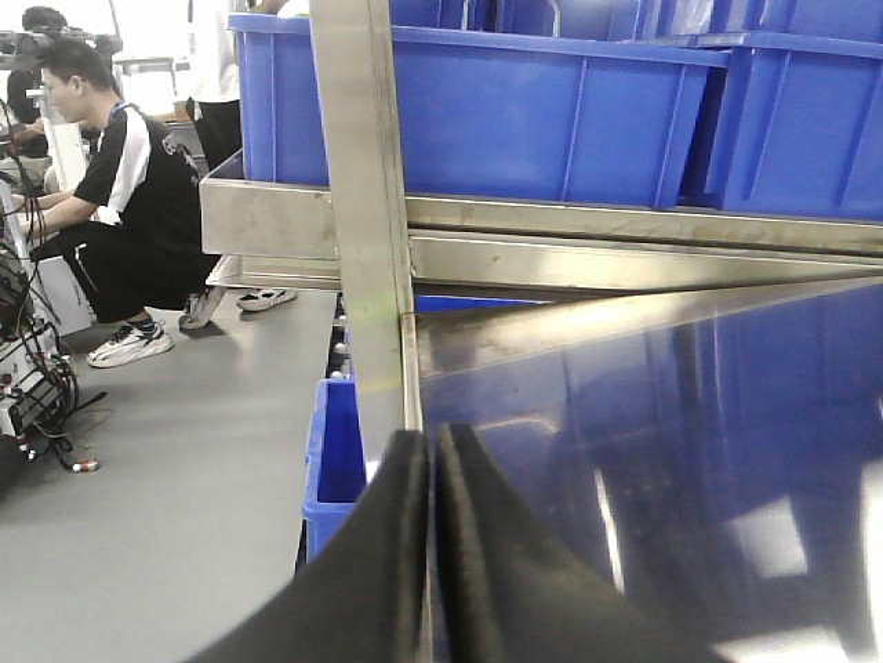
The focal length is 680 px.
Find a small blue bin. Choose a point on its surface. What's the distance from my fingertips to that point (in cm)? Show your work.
Where the fingertips would meet: pixel (426, 472), depth ≈ 12.0 cm
Small blue bin: pixel (792, 144), depth ≈ 67.5 cm
Forward = object depth − fingertip depth = 67.5 − 12.0 = 55.5 cm
Right of the fingertips ≈ 36.1 cm
Down from the fingertips ≈ -18.5 cm
Distance = √(forward² + right² + down²) = √(55.5² + 36.1² + (-18.5)²) = 68.7 cm
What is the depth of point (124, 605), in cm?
151.1
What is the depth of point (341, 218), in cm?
61.8
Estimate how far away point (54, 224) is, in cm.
250.6
